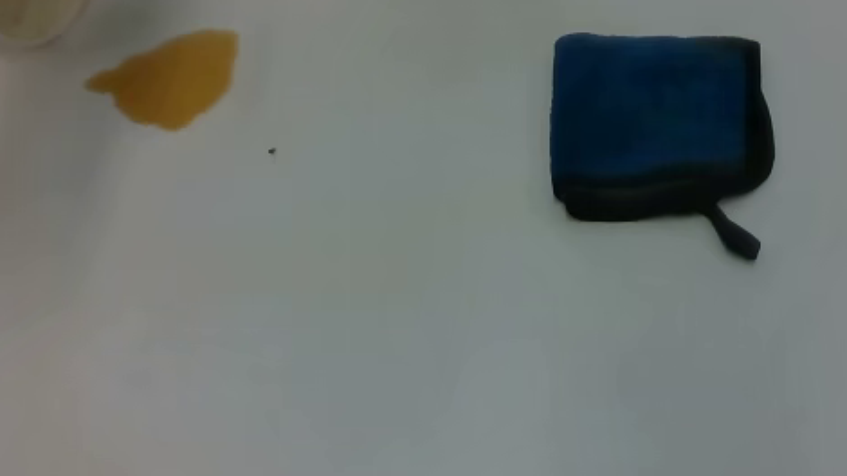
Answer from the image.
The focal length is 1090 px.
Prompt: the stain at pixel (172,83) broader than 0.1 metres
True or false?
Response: False

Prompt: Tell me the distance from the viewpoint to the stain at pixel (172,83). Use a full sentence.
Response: The depth of the stain at pixel (172,83) is 0.620 metres.

